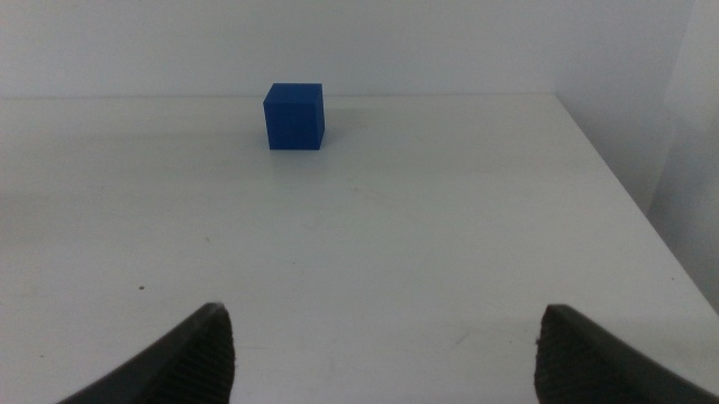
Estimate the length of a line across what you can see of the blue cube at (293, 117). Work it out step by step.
Real size ≈ 6.8 cm
Edge pixels: (293, 83), (293, 149)
Size in pixels = 149 − 83 = 66 px
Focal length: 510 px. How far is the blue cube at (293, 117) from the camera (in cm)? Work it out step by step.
Depth = focal length × real size ÷ size in pixels = 510 × 6.8 ÷ 66 = 52.5 cm
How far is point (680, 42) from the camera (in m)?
0.60
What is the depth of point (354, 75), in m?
0.63
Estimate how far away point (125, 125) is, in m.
0.57
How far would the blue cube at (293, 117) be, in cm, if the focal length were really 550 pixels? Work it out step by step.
Depth = focal length × real size ÷ size in pixels = 550 × 6.8 ÷ 66 = 56.7 cm
